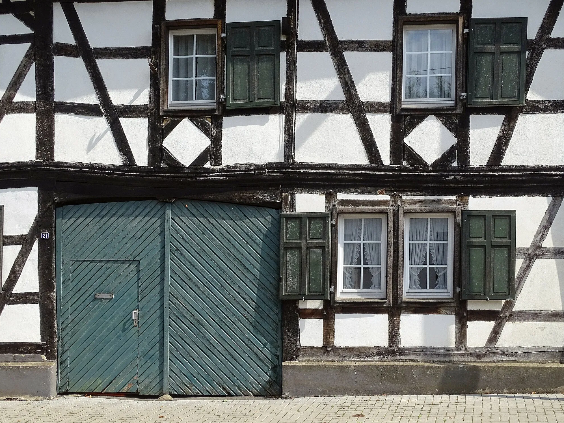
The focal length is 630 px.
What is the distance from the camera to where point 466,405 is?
7216mm

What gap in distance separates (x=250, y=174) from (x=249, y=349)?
224 cm

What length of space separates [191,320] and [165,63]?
11.1ft

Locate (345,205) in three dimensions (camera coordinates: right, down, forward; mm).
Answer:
(808, -77, 8001)

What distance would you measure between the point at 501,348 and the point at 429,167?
94.6 inches

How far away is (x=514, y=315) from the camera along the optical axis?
781cm

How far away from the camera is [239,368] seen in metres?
8.15

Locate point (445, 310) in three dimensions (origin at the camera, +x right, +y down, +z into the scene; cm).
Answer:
(203, 123, 787)

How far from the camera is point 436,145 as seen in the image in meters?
7.89

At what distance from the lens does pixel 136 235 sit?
8.33m

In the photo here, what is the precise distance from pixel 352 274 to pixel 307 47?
296 cm

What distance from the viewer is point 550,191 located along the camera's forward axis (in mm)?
7776

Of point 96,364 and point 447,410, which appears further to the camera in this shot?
point 96,364

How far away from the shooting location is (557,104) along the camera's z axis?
25.5 feet

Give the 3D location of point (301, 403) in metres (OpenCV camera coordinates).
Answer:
(0.23, 2.31, 7.61)

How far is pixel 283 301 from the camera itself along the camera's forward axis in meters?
8.06

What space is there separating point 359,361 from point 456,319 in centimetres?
132

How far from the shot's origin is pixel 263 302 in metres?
8.13

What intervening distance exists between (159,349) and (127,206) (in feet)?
6.27
